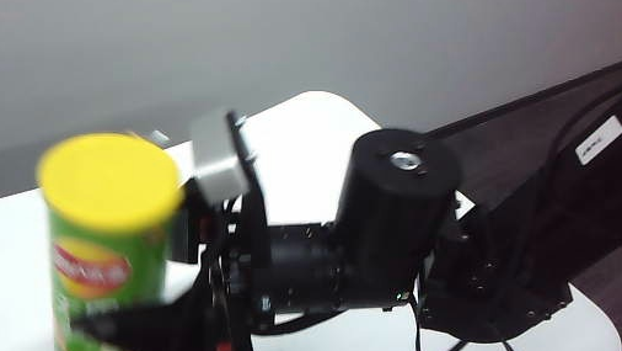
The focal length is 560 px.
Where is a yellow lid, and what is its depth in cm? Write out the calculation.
Position in the image: (106, 181)
Edge pixels: (38, 182), (178, 182)
Apparent size = 178 - 38 = 140 px
Actual size ≈ 7.0 cm
Distance from the camera = focal length · actual size / apparent size = 560 · 7.0 / 140 = 28.0 cm
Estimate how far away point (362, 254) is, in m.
0.317
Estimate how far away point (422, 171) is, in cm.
29.9
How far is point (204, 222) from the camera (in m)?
0.330
